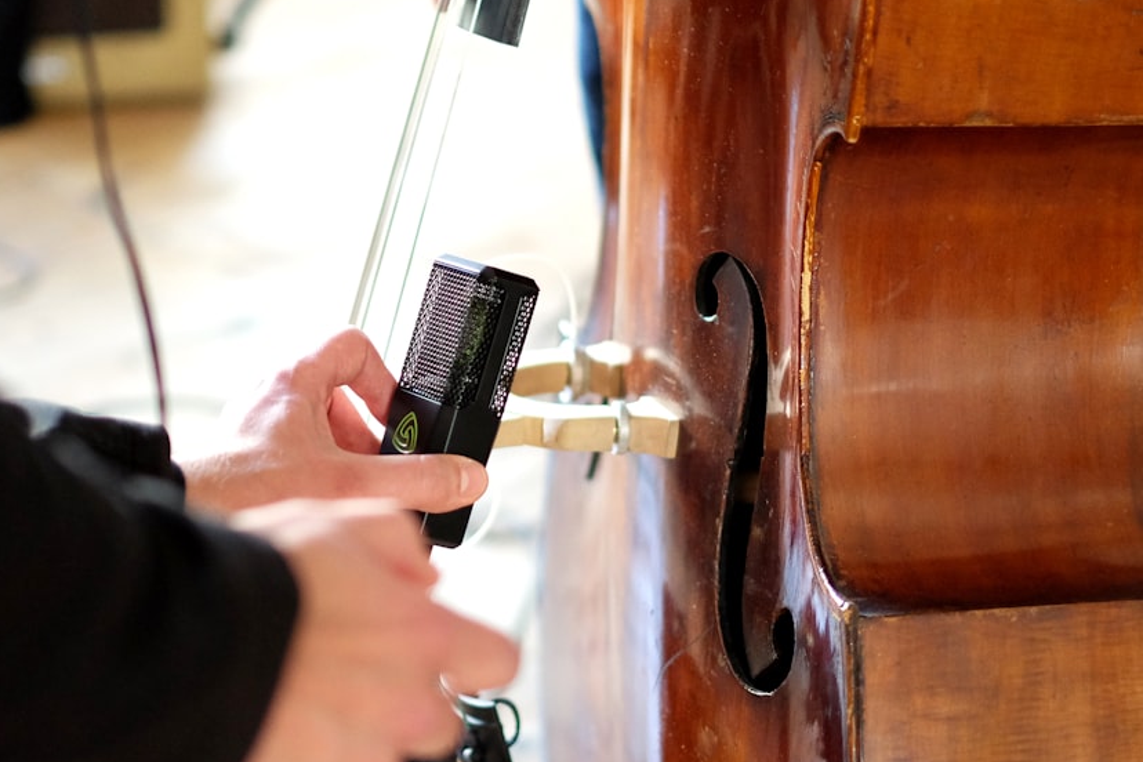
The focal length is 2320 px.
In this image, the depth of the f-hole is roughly 114.8 centimetres.
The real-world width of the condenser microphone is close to 4.9 centimetres.
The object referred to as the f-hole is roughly 21.6 centimetres long.
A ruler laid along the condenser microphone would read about 12.8 centimetres.
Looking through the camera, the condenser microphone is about 108.0 centimetres away.
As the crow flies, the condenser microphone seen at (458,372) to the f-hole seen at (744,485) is 16.6 centimetres.
